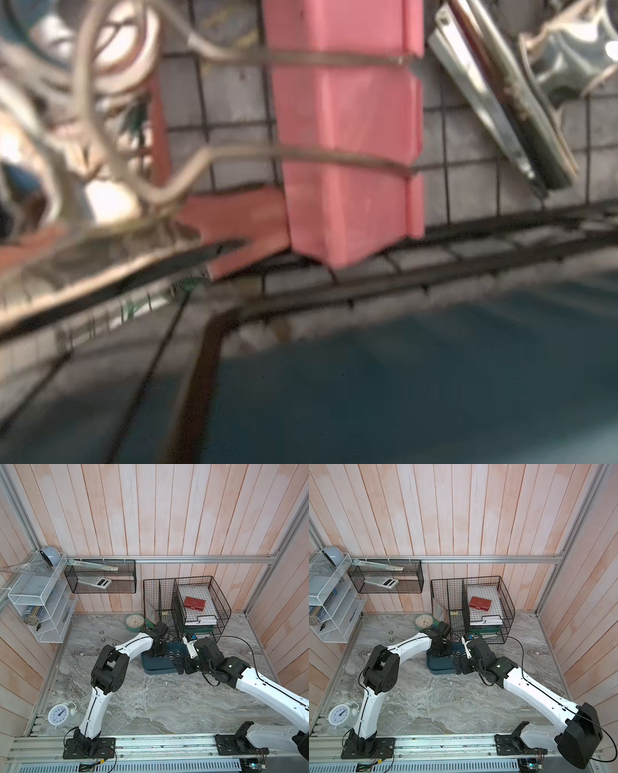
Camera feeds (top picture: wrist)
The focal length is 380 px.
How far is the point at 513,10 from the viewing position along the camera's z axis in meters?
0.090

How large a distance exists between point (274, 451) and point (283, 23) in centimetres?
6.7

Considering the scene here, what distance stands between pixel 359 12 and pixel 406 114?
0.020m

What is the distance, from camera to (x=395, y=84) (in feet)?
0.250

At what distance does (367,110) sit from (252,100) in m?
0.028

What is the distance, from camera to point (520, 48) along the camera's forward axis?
0.277 ft

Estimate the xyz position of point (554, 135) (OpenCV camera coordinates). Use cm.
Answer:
(6.0, -2.2, 8.8)

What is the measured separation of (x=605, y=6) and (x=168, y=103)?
9.6 centimetres

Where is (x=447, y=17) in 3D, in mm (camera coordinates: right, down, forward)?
(31, -45, 84)

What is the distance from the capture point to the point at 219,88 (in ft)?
0.279

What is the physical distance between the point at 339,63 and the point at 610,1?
0.208 ft

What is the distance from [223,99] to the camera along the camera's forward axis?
86mm

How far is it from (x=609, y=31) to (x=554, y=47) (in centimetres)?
1.1

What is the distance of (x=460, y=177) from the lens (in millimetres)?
96

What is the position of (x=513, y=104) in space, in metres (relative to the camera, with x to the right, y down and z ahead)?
(0.048, -0.028, 0.086)

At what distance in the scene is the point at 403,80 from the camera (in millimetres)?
77

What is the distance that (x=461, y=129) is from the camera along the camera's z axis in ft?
0.310

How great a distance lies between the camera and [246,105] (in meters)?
0.087
